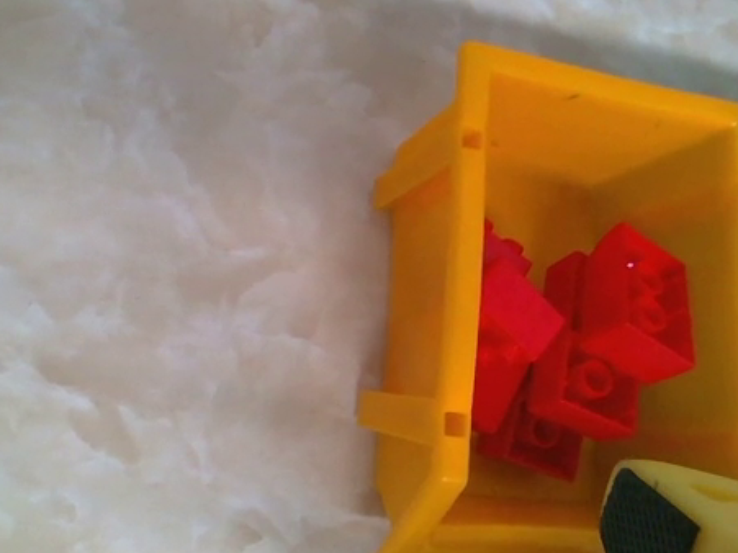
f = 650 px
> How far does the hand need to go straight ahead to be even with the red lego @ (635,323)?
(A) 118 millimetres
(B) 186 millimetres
(A)
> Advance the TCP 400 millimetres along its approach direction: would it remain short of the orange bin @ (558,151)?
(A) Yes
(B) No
(B)
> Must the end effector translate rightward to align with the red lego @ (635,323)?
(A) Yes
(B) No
(A)
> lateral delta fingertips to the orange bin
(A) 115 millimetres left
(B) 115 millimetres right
(B)
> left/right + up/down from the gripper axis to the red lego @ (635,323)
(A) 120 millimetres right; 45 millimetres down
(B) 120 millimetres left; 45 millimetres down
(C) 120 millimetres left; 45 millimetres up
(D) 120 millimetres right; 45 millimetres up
(A)
